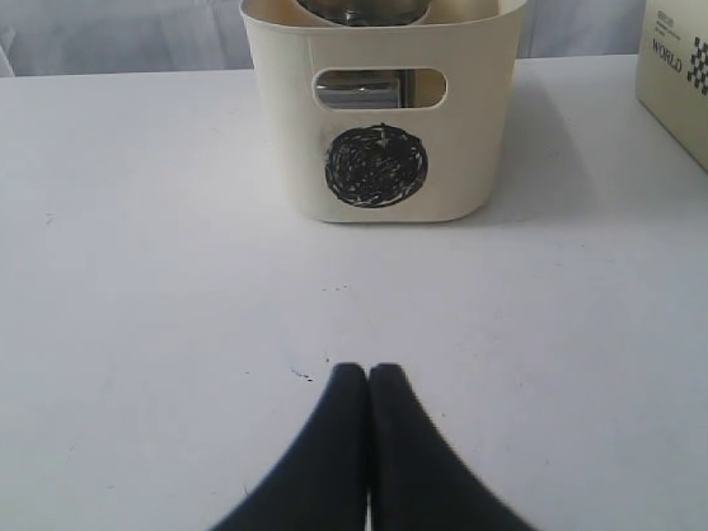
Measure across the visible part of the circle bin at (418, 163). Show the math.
Actual size ≈ 15.7 cm
Opposite edges: (261, 94), (509, 94)
Apparent size = 509 - 261 = 248 px
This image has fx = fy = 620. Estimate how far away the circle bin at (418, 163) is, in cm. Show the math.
Depth = focal length × actual size / apparent size = 620 × 15.7 / 248 = 39.2 cm
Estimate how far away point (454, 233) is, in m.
0.433
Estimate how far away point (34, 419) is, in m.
0.312
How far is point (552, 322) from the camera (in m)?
0.357
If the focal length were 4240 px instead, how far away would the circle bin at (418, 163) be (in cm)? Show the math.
Depth = focal length × actual size / apparent size = 4240 × 15.7 / 248 = 268.4 cm
